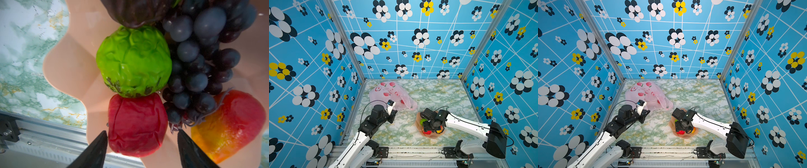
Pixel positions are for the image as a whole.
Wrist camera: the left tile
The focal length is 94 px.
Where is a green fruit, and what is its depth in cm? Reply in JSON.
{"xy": [134, 61], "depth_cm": 6.8}
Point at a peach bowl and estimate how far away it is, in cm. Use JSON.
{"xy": [69, 65], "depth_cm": 10.1}
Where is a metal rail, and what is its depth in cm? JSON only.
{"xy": [50, 131], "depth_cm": 22.2}
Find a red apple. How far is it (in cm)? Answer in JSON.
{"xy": [136, 125], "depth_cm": 8.0}
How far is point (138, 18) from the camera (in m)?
0.062
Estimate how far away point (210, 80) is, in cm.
10.1
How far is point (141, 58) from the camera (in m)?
0.069
